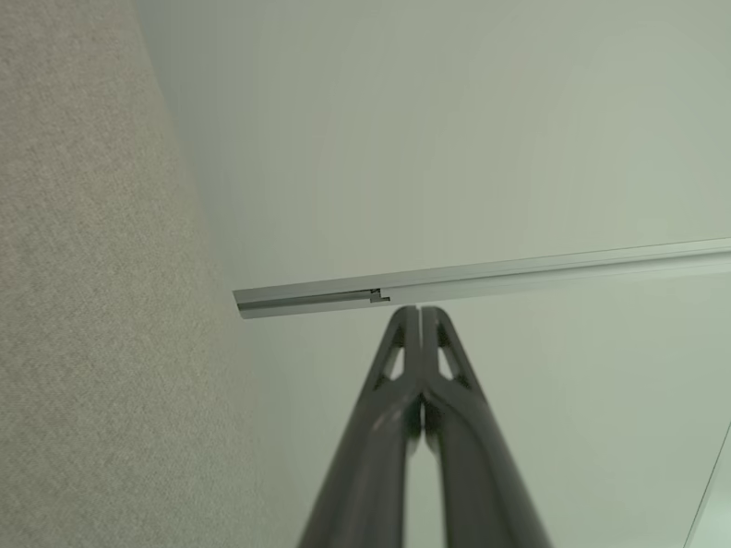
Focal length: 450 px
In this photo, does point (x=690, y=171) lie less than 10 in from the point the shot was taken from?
nope
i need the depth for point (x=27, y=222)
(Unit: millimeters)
195 mm
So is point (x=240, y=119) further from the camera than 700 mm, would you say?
nope
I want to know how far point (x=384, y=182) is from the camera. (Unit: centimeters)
49.7 cm
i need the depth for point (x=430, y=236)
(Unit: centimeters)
51.3 cm
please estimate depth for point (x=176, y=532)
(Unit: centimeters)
28.3 cm
